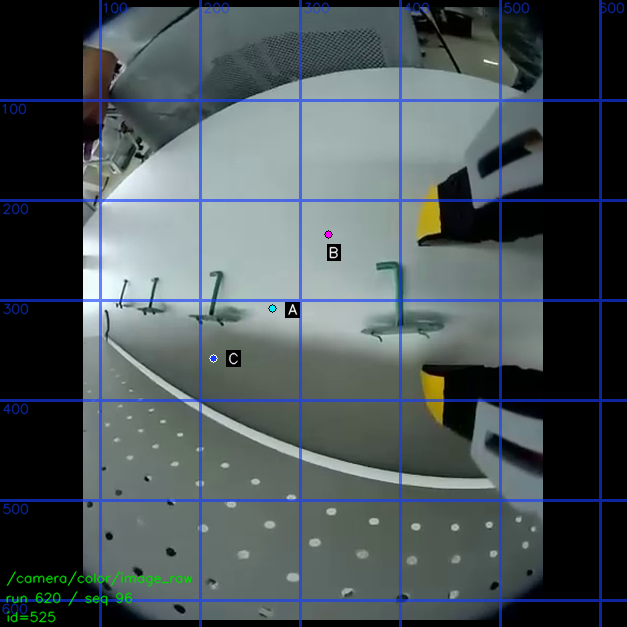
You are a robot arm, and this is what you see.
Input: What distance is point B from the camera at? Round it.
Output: 14 centimetres
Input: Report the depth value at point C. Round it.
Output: 19 centimetres
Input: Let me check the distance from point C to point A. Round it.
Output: 8 centimetres
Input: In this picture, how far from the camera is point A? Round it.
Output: 16 centimetres
